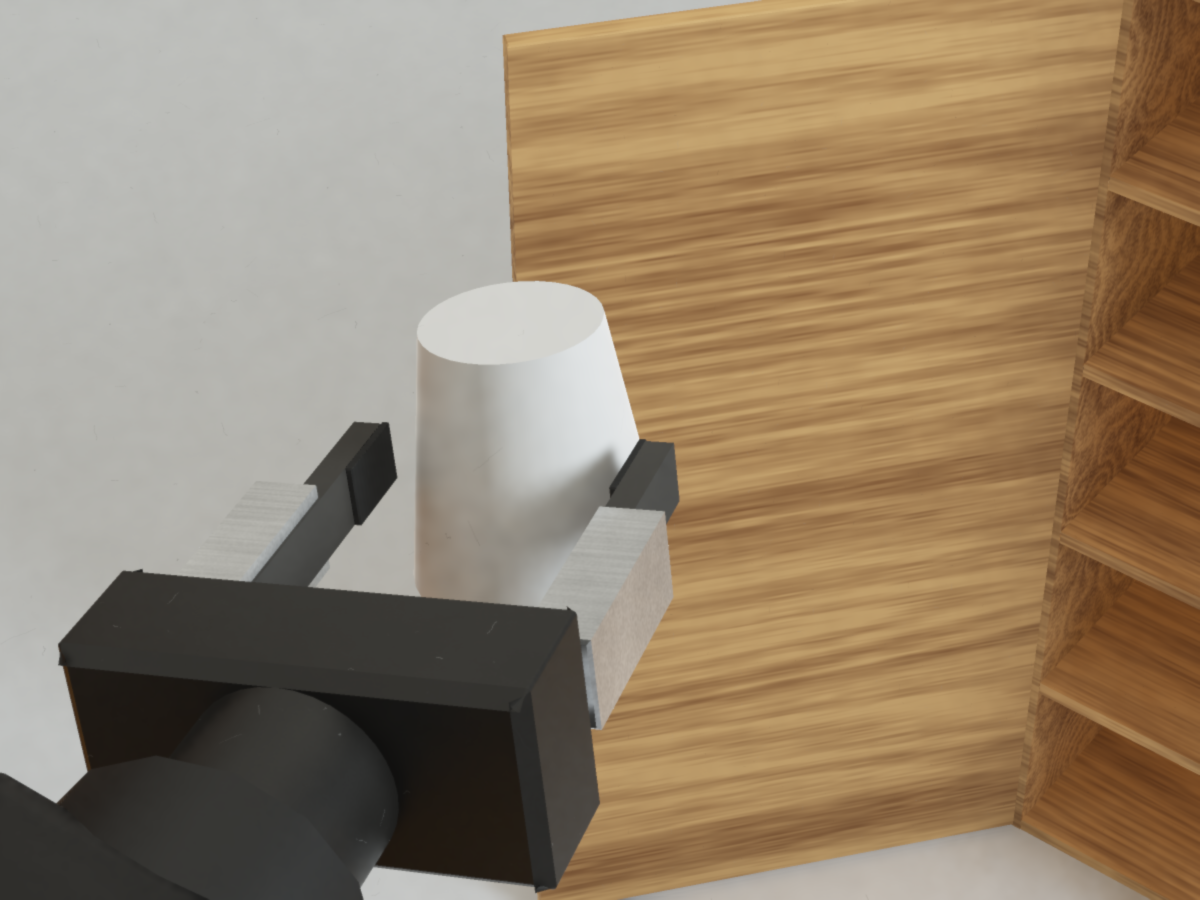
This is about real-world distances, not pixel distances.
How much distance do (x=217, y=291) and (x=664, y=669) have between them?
2.926 ft

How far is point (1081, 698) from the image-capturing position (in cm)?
189.5

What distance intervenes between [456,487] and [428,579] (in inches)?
1.47

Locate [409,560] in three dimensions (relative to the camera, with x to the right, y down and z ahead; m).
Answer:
(-0.162, 0.094, 2.247)

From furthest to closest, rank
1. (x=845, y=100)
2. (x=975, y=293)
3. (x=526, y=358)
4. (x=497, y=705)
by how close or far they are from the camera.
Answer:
1. (x=975, y=293)
2. (x=845, y=100)
3. (x=526, y=358)
4. (x=497, y=705)

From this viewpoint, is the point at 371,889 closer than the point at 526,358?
No

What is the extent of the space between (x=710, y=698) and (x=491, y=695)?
123.6cm

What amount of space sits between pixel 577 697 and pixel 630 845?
1295mm

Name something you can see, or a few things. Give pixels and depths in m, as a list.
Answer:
- cup [512, 438]: 0.747 m

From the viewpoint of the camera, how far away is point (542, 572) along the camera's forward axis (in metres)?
0.761

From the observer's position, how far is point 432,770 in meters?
0.629

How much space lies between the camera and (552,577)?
0.762 metres

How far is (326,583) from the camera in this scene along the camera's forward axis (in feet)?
7.304

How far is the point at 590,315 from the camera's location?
2.498 feet

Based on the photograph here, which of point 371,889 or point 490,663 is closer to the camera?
point 490,663

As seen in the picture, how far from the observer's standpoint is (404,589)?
87.38 inches

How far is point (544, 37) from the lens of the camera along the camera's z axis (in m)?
1.473

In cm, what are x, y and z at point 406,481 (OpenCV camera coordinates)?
(-17.1, 2.8, 232.5)
